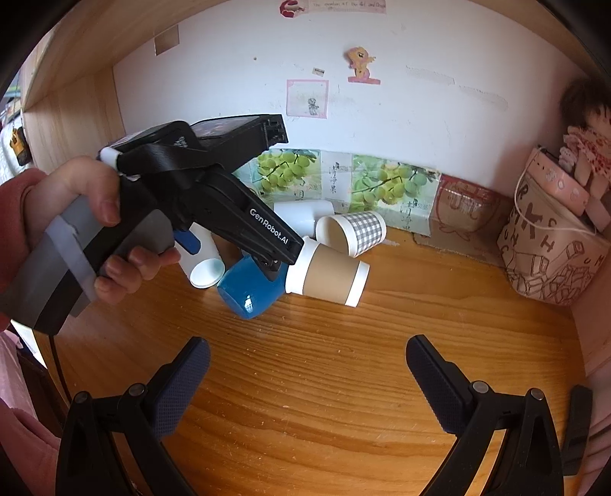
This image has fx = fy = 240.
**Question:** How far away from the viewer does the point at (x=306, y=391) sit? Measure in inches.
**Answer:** 8.5

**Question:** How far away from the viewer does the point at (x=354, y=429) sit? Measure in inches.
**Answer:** 7.3

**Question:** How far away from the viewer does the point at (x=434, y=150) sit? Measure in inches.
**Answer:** 12.3

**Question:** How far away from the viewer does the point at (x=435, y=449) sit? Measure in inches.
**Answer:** 6.2

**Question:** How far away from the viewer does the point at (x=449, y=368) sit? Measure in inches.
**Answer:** 3.0

